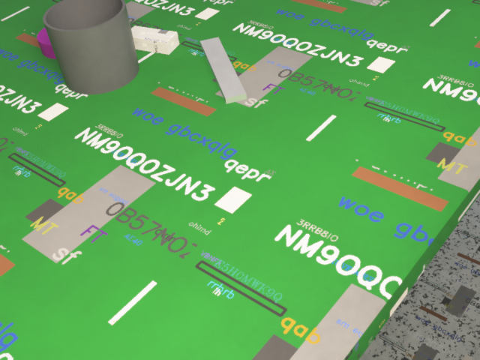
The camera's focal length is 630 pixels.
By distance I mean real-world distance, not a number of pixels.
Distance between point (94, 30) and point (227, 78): 14.5 centimeters
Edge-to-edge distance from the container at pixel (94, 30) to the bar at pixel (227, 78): 7.6 centimeters
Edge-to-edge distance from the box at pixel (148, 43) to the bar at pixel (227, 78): 2.7 centimeters
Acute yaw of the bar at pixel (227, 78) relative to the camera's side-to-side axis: 76°
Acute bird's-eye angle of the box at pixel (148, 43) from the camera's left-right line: 25°
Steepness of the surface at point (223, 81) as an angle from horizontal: 1°
